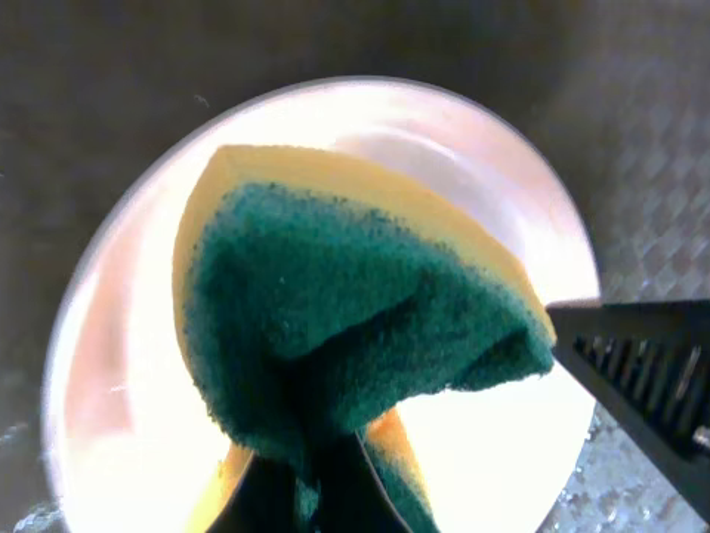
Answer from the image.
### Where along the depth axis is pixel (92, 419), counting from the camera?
140 mm.

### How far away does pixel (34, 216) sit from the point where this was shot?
129 mm.

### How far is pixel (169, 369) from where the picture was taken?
148 mm.

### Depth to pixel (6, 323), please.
128 mm.

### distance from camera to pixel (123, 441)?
145 mm.

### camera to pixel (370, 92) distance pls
163 mm.

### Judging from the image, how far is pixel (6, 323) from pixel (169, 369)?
48 mm.

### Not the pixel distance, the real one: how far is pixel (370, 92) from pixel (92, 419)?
138 mm.

